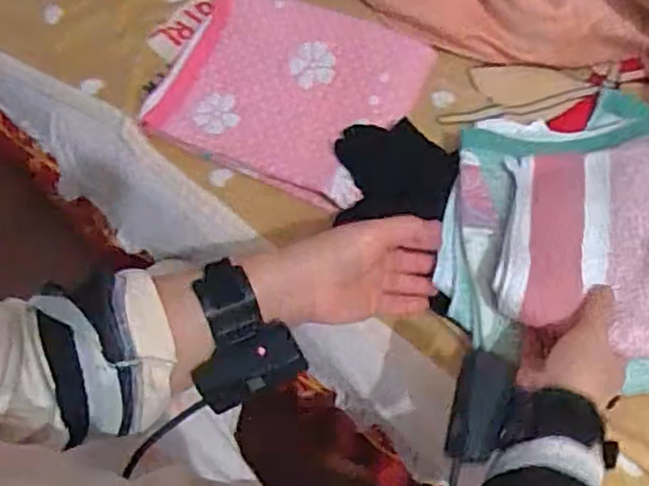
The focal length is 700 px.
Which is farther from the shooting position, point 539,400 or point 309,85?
point 309,85

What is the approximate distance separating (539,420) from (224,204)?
40.2 cm

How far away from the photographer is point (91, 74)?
78.3 centimetres

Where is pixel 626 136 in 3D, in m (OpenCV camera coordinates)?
(0.269, -0.095, 0.605)

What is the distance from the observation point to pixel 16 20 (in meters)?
0.829

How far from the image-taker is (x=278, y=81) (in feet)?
2.348

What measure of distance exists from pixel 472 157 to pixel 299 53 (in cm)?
22.1

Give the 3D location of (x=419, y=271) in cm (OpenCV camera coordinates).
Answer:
(8.2, 2.4, 59.3)

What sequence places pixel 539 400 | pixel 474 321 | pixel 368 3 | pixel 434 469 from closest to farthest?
pixel 539 400 → pixel 474 321 → pixel 434 469 → pixel 368 3

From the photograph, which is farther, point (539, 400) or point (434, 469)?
point (434, 469)

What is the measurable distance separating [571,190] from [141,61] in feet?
1.533

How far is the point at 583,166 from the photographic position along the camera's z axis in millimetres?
575

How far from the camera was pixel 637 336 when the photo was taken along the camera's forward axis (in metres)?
0.495

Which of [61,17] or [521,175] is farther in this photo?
[61,17]

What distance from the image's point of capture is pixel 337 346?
0.618 metres

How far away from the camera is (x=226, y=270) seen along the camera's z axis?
487mm

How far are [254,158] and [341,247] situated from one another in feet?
0.773

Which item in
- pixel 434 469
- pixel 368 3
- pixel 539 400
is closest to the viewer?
pixel 539 400

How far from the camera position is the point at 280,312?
0.492 m

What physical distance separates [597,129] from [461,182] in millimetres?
153

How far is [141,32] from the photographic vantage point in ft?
2.511

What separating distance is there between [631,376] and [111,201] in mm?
568

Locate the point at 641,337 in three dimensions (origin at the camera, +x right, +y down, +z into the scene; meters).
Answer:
(0.232, 0.069, 0.494)
